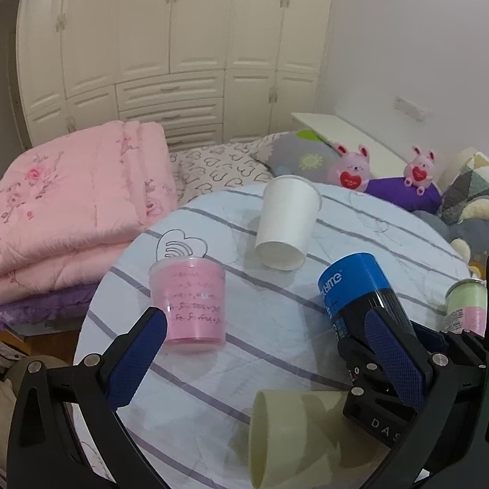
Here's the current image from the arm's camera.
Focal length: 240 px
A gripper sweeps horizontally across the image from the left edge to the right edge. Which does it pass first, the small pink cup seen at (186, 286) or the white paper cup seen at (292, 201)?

the small pink cup

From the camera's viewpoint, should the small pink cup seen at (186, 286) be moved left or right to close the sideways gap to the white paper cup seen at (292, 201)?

right

